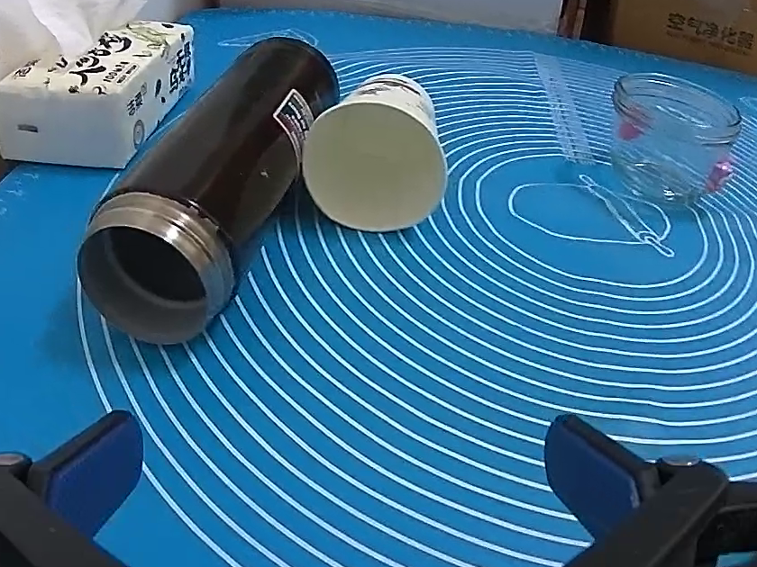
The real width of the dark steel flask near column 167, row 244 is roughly 6cm.
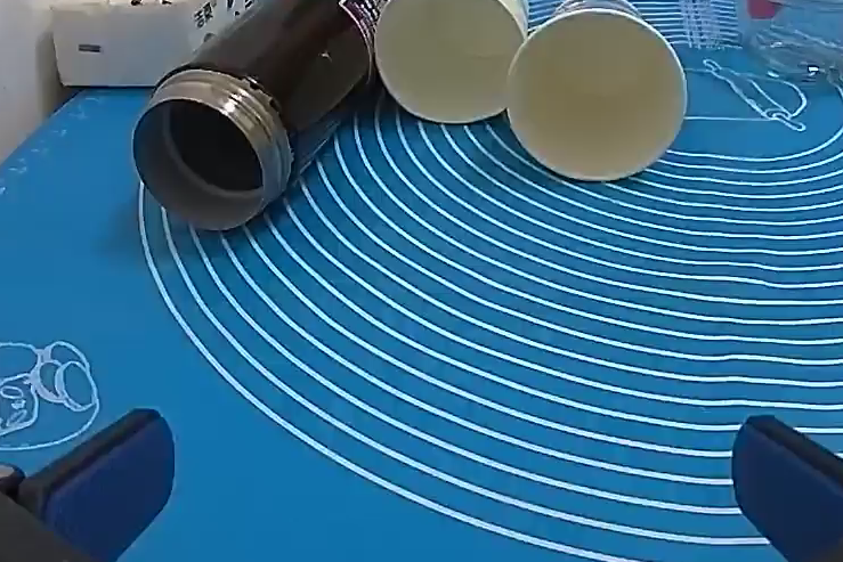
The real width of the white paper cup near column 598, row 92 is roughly 7cm.
